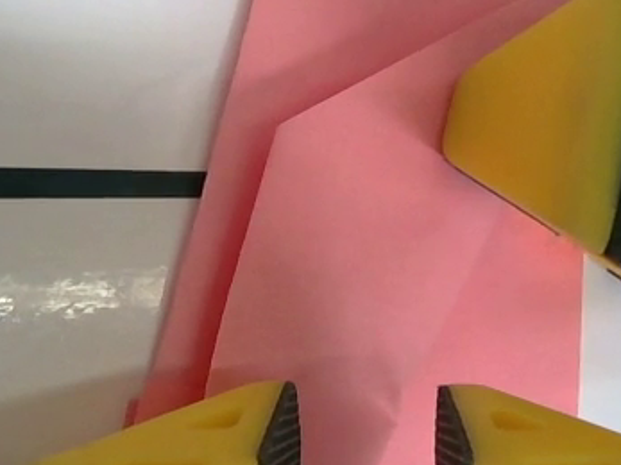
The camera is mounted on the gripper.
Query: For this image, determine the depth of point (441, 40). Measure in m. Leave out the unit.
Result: 0.134
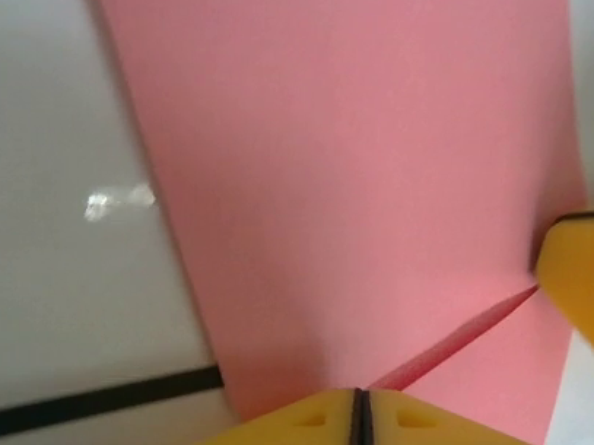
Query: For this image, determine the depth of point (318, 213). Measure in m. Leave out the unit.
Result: 0.099
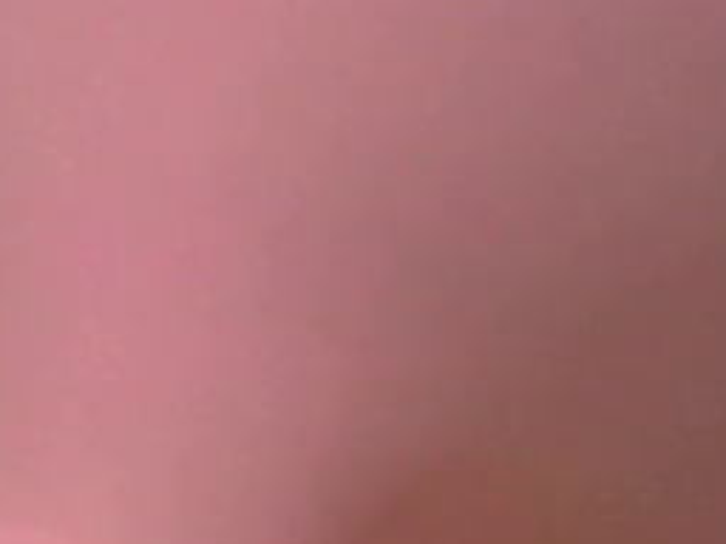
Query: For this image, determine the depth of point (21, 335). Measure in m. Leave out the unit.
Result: 0.110
